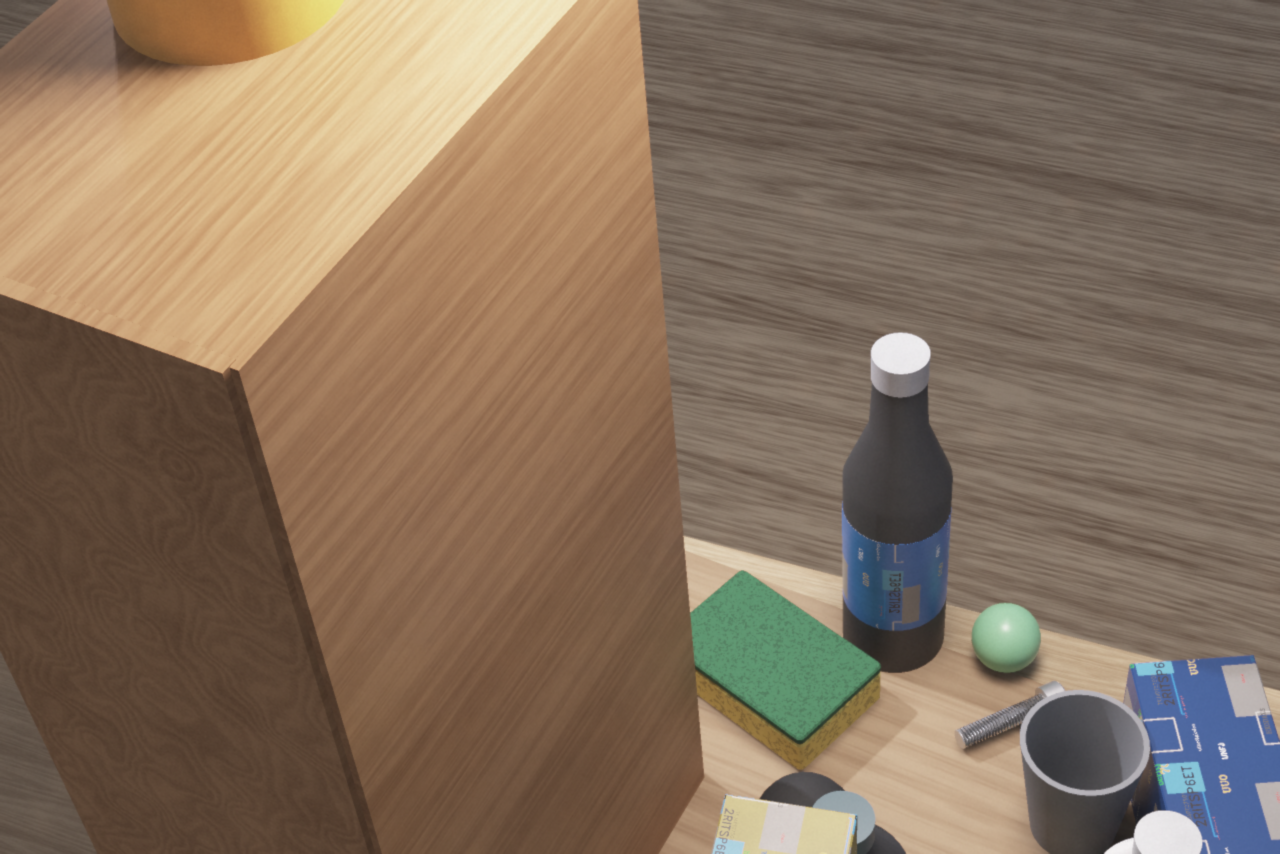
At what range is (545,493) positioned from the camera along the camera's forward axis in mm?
853

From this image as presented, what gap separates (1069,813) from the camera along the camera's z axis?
3.505ft

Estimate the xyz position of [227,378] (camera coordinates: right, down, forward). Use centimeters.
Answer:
(-12.5, -1.5, 62.7)

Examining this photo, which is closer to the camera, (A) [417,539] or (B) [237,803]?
(A) [417,539]

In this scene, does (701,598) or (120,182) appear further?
(701,598)

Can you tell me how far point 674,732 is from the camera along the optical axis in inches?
43.08

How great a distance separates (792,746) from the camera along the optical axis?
115.0 centimetres

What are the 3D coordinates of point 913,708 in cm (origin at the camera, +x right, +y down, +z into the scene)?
(15.7, 16.2, 118.8)

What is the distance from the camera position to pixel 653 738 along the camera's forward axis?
1.07 meters

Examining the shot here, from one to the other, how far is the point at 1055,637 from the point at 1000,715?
7.9cm

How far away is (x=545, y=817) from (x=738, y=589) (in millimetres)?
286

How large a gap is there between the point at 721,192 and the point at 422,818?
2.15 meters

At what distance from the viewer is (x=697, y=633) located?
3.926 feet

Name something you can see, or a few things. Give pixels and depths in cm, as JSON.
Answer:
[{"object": "bolt", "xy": [1003, 717], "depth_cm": 116.2}, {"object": "sponge", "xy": [779, 669], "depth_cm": 117.5}]

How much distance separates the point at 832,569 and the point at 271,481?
1.81 meters

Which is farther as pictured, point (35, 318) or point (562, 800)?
point (562, 800)

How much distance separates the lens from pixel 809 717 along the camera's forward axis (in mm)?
1150

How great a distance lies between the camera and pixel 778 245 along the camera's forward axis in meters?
2.84
